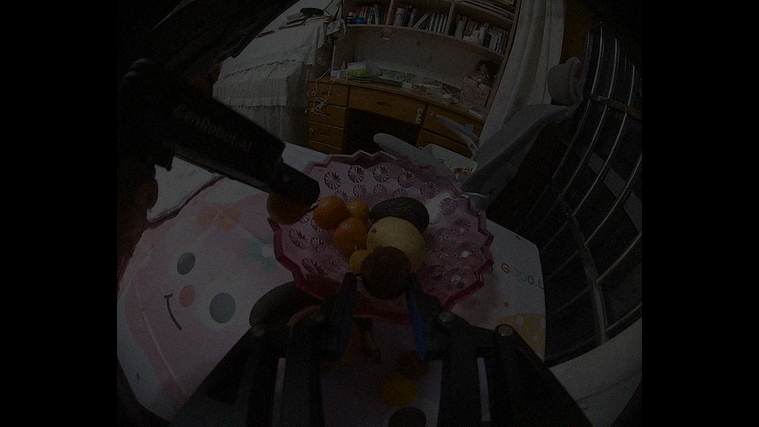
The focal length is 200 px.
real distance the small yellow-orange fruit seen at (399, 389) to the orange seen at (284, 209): 0.180 m
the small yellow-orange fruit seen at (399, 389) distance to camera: 0.137 m
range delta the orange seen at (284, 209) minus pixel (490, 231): -0.217 m
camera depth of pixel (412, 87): 1.138 m
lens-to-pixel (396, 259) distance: 0.110 m
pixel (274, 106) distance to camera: 1.178 m
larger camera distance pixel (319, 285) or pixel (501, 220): pixel (501, 220)
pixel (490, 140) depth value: 0.675 m
